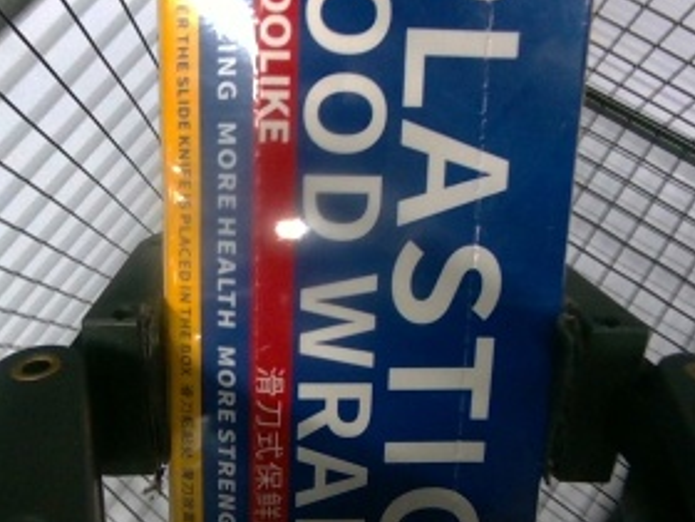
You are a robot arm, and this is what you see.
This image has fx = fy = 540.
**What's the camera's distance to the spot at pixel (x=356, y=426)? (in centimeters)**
Approx. 6.3 centimeters.

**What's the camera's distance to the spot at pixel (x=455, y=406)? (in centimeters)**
Approx. 6.4 centimeters.

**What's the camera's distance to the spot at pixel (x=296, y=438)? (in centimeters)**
Approx. 6.3 centimeters.

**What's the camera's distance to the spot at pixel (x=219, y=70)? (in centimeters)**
Approx. 5.4 centimeters.

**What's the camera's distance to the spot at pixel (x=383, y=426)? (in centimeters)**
Approx. 6.3 centimeters.

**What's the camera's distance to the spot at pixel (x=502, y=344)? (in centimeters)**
Approx. 6.4 centimeters.

